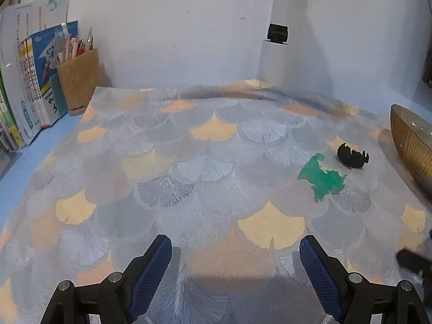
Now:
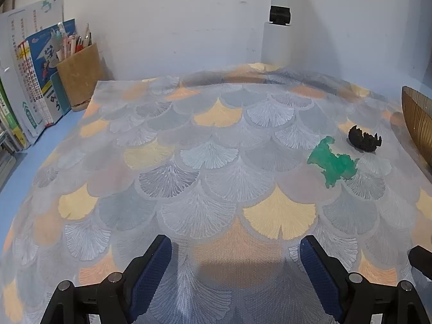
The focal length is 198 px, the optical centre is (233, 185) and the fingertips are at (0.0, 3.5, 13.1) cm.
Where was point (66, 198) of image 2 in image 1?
[63, 202]
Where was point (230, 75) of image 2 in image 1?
[226, 90]
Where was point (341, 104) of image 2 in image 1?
[332, 122]
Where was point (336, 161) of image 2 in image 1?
[324, 177]
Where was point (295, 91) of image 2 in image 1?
[288, 109]
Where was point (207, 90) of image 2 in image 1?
[203, 103]
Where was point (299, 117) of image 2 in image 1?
[291, 134]
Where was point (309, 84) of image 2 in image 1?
[302, 102]
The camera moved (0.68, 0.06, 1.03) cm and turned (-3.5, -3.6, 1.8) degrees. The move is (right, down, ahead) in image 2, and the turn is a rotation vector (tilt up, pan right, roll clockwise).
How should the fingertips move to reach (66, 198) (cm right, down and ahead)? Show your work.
In image 1: (63, 202)
Lens distortion: significant, but it mostly cancels in the depth
Corrected for the turn = (63, 202) rotated by (3.5, 3.6, -1.8) degrees = (85, 194)
Parallax in x = 85 - 66 = 19 px
Pixels from centre = 85 - 233 = -148 px
Depth = (focal length · move right - pixels from centre · move ahead) / parallax = (198 · 0.68 - (-148) · 1.03) / 19 = (134.64 - (-152.44)) / 19 = 287.08 / 19 = 15.1 cm
Right of the camera ≈ -17.6 cm
Down from the camera ≈ 1.4 cm
Offset = (right, down, depth) - fingertips = (-17.6, 1.4, 15.1) - (0.0, 3.5, 13.1) = (-17.6, -2.1, 2.0) cm
Would the fingertips close on that exact spot? no
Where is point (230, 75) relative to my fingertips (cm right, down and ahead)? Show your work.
In image 1: (226, 90)
Lens distortion: too large to triangulate
Estimated depth ≈ 25.9 cm
Right of the camera ≈ -0.5 cm
Down from the camera ≈ -16.1 cm
Offset = (right, down, depth) - fingertips = (-0.5, -16.1, 25.9) - (0.0, 3.5, 13.1) = (-0.5, -19.6, 12.8) cm
Would the fingertips close on that exact spot? no
